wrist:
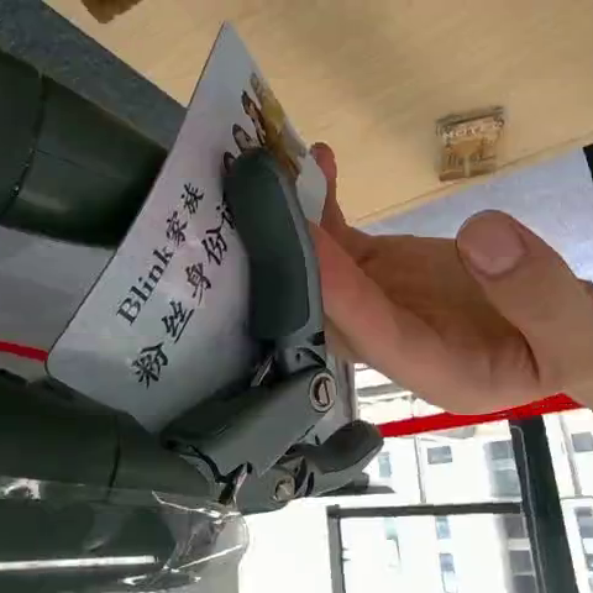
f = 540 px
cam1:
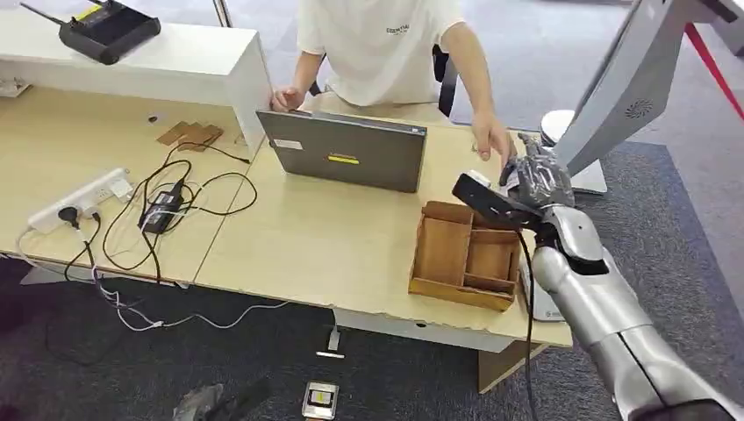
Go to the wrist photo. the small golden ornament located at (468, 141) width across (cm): 5.0
